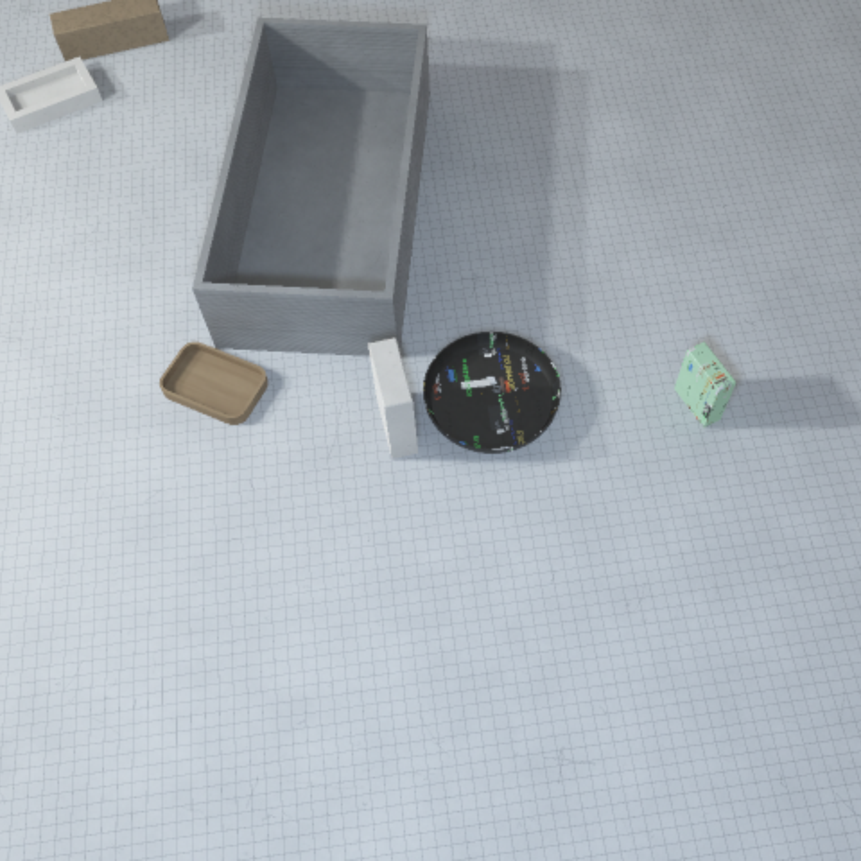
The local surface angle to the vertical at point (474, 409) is 90 degrees.
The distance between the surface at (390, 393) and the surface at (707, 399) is 223 millimeters.
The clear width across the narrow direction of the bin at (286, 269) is 128 millimeters.
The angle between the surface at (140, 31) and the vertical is 0 degrees.
